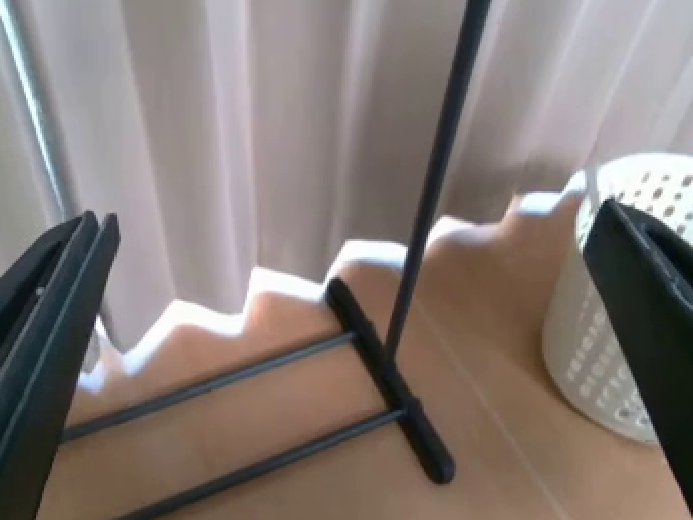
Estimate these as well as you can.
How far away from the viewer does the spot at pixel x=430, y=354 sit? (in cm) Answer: 118.3 centimeters.
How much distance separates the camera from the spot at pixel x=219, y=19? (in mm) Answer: It's about 749 millimeters away.
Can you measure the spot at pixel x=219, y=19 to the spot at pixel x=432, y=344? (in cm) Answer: I'd say 68.9 centimeters.
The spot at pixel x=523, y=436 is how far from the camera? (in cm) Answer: 109.0 centimeters from the camera.
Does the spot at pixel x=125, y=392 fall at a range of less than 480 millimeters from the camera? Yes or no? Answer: No
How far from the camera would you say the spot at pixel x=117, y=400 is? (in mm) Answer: About 1057 millimeters from the camera.
